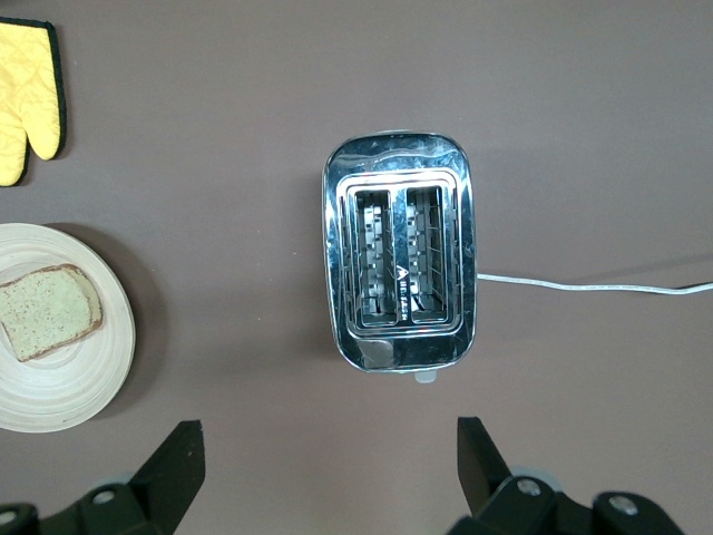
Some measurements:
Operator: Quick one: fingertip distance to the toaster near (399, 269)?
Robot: About 286 millimeters from the toaster near (399, 269).
